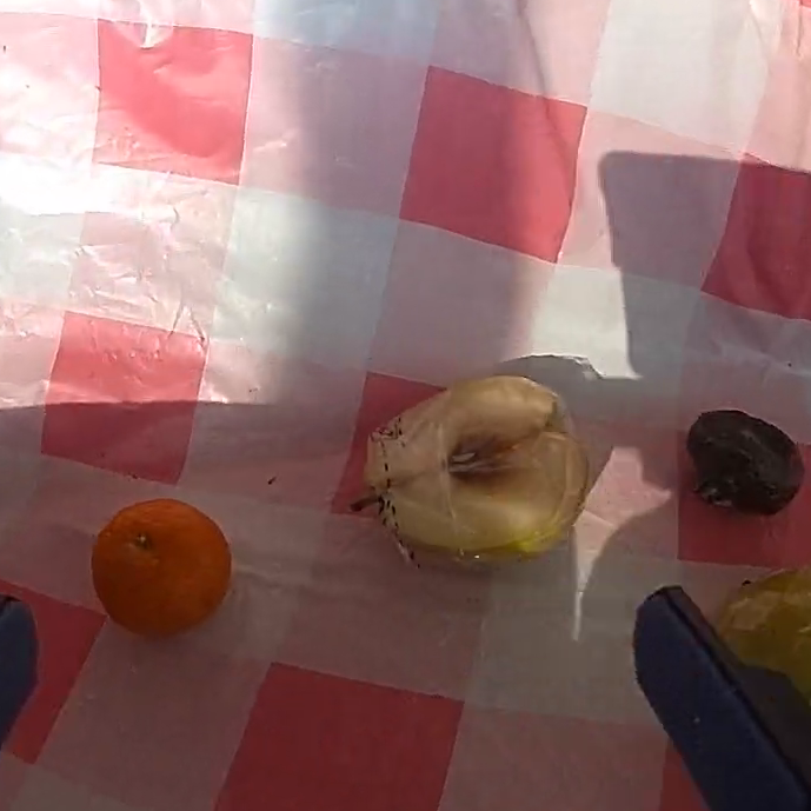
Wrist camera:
For the small orange @ (160,567) versus the wrapped half apple, the bigger one in real life is the wrapped half apple.
In the image, the small orange @ (160,567) is, relative to the wrapped half apple, on the left.
